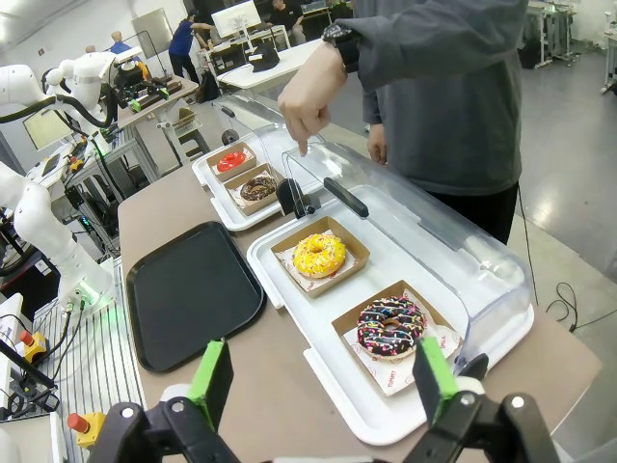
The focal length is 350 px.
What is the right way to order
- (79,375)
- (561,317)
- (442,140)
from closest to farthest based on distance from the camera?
(442,140)
(79,375)
(561,317)

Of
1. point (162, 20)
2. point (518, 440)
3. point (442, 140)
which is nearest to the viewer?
point (518, 440)

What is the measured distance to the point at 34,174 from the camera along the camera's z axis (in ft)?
6.587

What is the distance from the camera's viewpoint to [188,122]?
7.400 feet

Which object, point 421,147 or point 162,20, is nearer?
point 421,147

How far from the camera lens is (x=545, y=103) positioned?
236.9cm

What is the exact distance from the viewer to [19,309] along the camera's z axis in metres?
0.851

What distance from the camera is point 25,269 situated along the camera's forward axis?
1517 mm

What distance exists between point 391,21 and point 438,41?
6.2cm

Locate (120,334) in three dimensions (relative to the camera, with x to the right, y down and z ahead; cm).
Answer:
(-51.4, 26.0, 82.7)

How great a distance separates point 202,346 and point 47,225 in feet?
1.824

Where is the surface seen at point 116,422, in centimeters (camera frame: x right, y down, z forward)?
(-5.6, 5.3, 8.0)

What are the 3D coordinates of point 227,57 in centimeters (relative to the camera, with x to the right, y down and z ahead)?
(-99.9, -220.7, 376.8)

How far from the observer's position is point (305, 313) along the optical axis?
53.2 centimetres

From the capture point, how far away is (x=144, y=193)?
1.041m

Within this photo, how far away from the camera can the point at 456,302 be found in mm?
474

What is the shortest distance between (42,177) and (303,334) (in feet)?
7.479

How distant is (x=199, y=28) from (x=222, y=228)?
4142 millimetres

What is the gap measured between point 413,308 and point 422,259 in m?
0.127

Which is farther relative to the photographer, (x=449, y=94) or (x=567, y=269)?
(x=567, y=269)

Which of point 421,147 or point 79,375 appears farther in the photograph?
point 79,375

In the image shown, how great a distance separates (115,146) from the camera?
1894 mm

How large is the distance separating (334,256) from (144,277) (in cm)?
44.6
